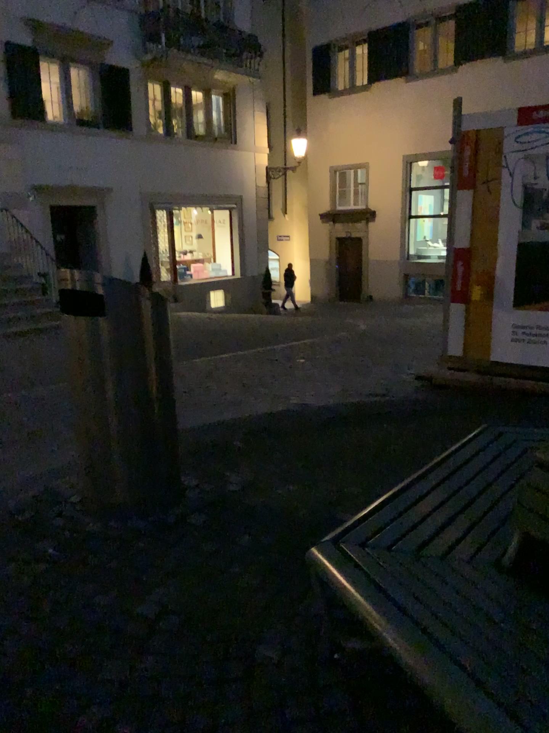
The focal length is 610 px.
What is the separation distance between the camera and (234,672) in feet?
6.10

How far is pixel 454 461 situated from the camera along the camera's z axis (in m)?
2.49

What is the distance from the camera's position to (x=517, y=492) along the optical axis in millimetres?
2193

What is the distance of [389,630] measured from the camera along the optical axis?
142cm

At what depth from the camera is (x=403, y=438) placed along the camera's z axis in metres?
4.02

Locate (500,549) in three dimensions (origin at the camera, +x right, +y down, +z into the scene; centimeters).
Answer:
(68, 57, 182)

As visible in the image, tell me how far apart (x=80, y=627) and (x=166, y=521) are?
79 cm

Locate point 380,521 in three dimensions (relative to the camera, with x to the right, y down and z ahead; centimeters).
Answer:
(35, 53, 197)

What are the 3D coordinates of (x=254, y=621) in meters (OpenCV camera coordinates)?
(-0.06, 0.90, 2.09)

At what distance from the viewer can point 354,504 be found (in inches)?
120

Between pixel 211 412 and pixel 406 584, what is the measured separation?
126 inches

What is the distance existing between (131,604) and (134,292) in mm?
1279

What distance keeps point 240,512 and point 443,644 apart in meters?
1.71

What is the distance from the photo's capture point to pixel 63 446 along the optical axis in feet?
13.3

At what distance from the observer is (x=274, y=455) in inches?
150

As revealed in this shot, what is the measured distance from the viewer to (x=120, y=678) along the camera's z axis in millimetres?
1867

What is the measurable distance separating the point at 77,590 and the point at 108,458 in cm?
69

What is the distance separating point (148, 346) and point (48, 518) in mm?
943
